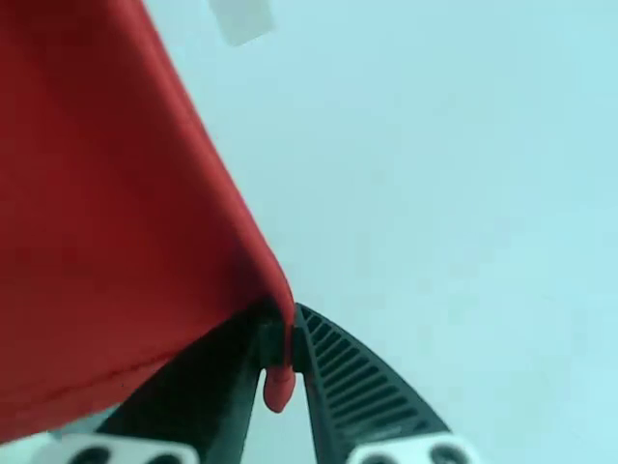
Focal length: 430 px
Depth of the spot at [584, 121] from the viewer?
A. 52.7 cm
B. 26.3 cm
A. 52.7 cm
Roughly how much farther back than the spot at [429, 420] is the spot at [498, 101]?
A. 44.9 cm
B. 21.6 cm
A. 44.9 cm
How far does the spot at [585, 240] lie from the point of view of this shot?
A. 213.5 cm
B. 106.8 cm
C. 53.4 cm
C. 53.4 cm
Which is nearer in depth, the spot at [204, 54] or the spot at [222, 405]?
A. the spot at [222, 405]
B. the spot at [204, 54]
A. the spot at [222, 405]
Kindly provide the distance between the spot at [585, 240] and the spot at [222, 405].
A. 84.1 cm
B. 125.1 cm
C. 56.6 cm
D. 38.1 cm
C. 56.6 cm
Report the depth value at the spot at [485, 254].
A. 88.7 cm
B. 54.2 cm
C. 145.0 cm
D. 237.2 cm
B. 54.2 cm
